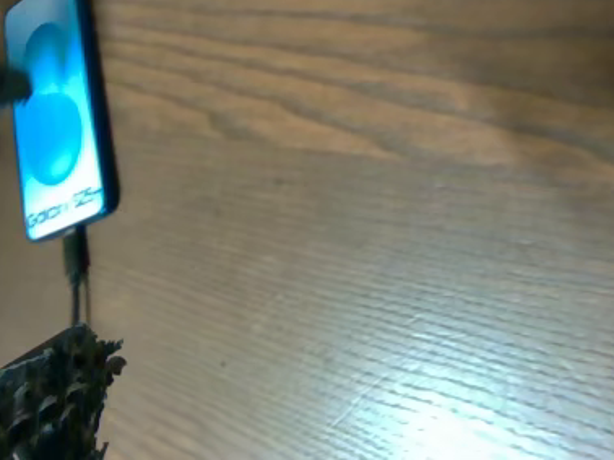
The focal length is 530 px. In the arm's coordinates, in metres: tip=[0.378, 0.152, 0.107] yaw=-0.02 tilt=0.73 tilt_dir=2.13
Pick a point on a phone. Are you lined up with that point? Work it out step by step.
Phone: pixel (64, 142)
Where the gripper would land if it went straight down: (483, 304)
Gap right in the image ≈ -0.232 m
Gap up in the image ≈ 0.081 m
Image right, in the arm's axes = (cos(yaw), sin(yaw)) = (cos(-0.02), sin(-0.02)) = (1.000, -0.020)
Image up, in the arm's axes = (-sin(yaw), cos(yaw)) = (0.020, 1.000)
Move = gap right × image right + gap up × image up = -0.232 × (1.000, -0.020) + 0.081 × (0.020, 1.000) = (-0.230, 0.086) m
Goal = tip + move = (0.378, 0.152) + (-0.230, 0.086) = (0.148, 0.238) m
Length of the move = √((-0.230)² + 0.086²) = 0.246 m
Lined up (within 0.02 m)? 0.246 ≥ 0.02, so no
